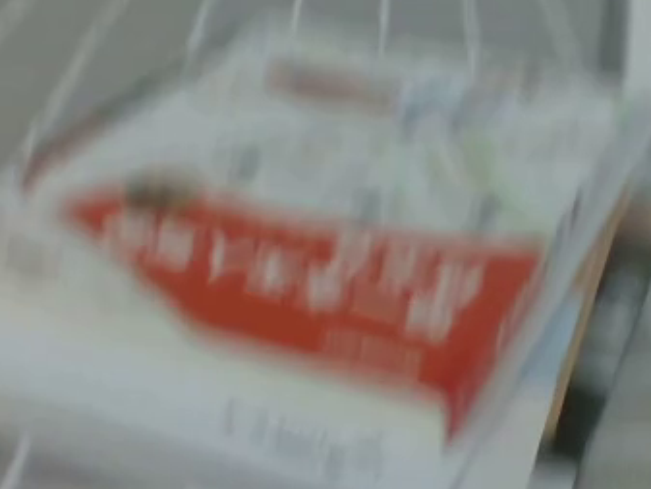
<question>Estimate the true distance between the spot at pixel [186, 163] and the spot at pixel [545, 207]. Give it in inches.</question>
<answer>5 inches</answer>
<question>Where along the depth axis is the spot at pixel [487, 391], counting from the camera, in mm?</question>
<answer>327 millimetres</answer>
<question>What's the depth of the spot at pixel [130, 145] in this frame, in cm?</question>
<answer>43 centimetres</answer>
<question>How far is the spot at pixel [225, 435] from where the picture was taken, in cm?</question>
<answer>32 centimetres</answer>
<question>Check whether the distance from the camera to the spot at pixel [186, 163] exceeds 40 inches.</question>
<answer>nope</answer>
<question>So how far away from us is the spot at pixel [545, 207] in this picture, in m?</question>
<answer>0.40 metres</answer>
